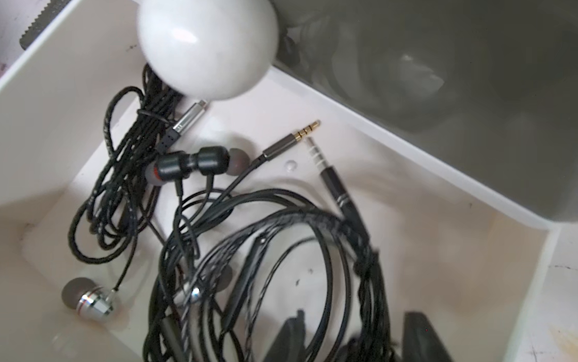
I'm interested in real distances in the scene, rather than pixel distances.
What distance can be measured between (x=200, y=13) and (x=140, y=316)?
142 mm

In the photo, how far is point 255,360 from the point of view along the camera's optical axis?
0.159 m

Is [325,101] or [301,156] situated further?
[301,156]

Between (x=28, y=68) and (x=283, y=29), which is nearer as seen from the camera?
(x=283, y=29)

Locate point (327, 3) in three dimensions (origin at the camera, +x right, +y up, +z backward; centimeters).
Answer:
(0.8, 3.2, -6.3)

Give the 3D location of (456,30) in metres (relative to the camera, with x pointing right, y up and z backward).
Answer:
(0.026, 0.022, -0.048)

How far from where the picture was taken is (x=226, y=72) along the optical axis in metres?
0.074

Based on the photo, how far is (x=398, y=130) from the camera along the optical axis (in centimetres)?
9.1

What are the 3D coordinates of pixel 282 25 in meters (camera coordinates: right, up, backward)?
(-0.001, 0.035, -0.080)

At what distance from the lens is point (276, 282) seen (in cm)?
16.2

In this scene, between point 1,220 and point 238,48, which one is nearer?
point 238,48

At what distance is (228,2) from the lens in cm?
6.7

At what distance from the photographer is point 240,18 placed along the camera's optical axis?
6.8 cm

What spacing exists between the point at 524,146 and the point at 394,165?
0.097 m

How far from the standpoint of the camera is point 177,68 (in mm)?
75

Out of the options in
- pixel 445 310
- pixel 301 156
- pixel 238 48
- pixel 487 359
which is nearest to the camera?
pixel 238 48

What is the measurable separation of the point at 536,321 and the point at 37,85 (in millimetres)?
283

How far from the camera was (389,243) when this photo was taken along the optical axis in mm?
154

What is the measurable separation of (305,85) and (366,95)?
0.085 ft

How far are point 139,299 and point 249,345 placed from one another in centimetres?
5.4

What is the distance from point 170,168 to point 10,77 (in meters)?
0.063

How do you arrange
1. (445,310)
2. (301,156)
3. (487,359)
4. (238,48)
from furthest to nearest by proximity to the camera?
(301,156), (445,310), (487,359), (238,48)

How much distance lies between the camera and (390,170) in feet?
0.524
